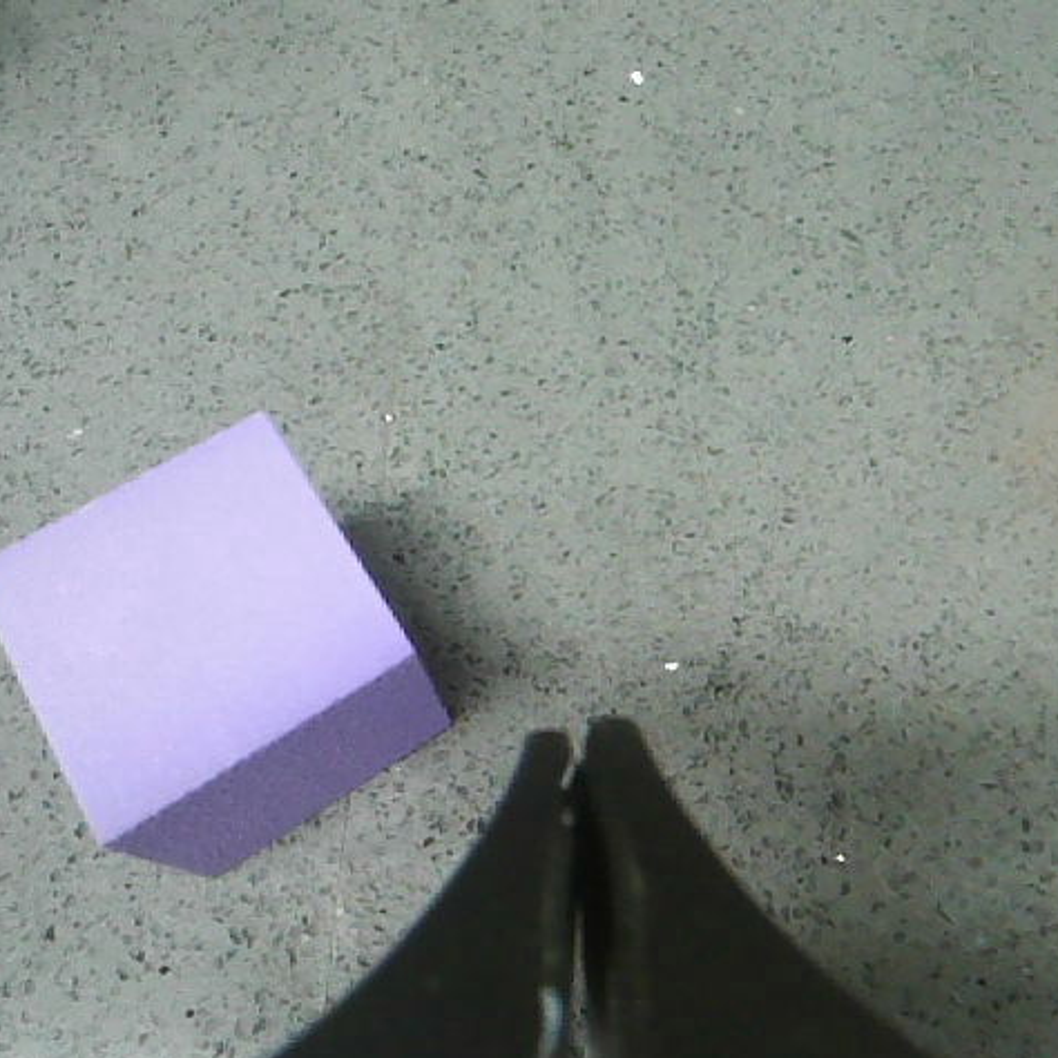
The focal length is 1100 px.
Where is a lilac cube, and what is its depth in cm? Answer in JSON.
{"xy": [217, 668], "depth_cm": 19.6}
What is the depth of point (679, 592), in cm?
26.4
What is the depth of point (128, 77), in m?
0.327
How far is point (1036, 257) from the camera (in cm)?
30.2
